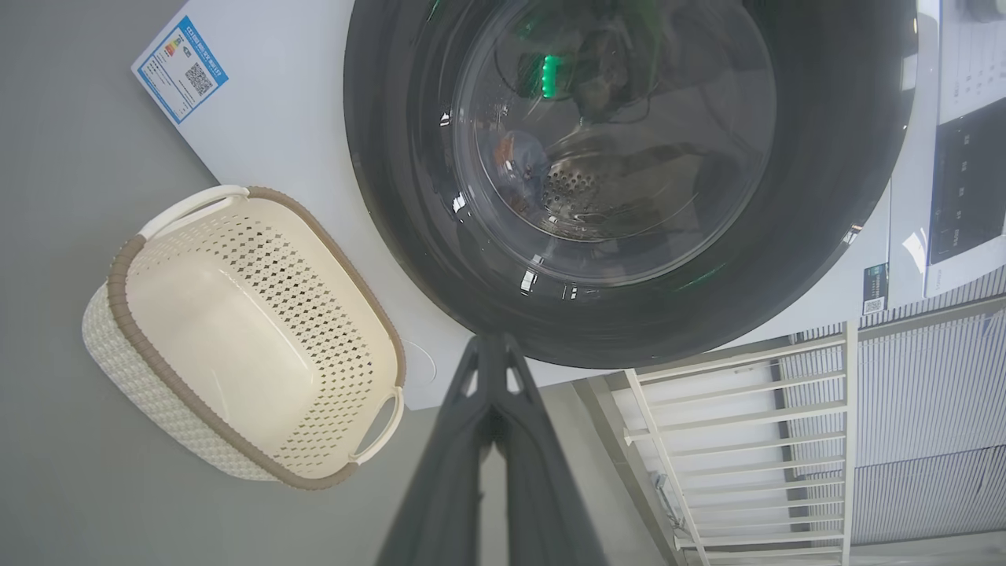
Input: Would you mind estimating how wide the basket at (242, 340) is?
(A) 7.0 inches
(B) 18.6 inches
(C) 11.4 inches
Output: C
